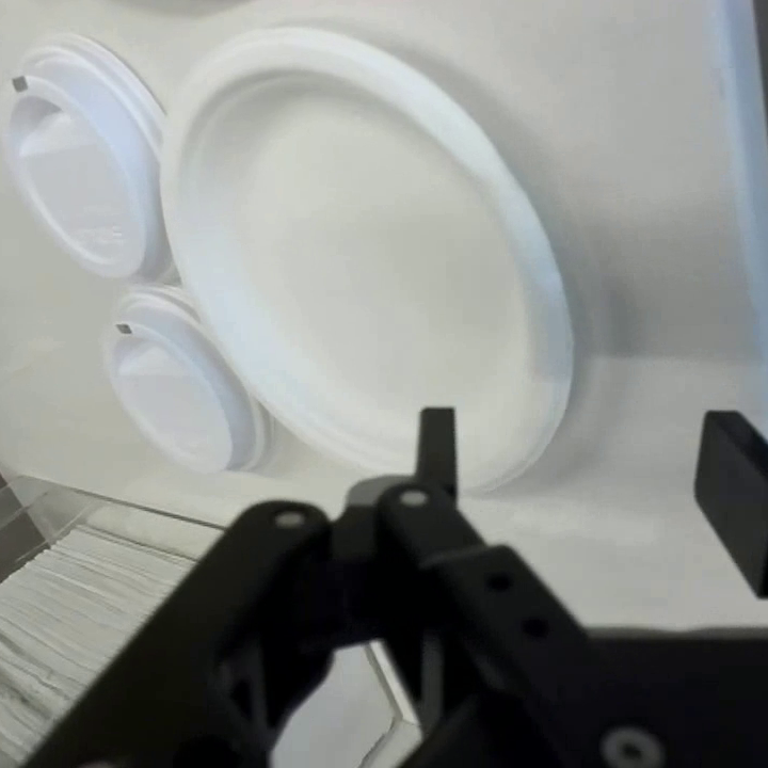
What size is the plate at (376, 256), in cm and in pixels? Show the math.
Physical span ≈ 14.8 cm
Edge pixels: (226, 46), (509, 480)
Apparent span = √((509 - 226)² + (480 - 46)²) = 518 px
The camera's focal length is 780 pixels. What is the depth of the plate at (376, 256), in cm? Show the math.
Distance from the camera = focal length × physical span / apparent span = 780 × 14.8 / 518 = 22.3 cm
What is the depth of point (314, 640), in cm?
11.6
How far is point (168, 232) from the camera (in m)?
0.264
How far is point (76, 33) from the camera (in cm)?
26.1
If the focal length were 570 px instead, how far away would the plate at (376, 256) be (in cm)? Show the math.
Distance from the camera = focal length × physical span / apparent span = 570 × 14.8 / 518 = 16.3 cm
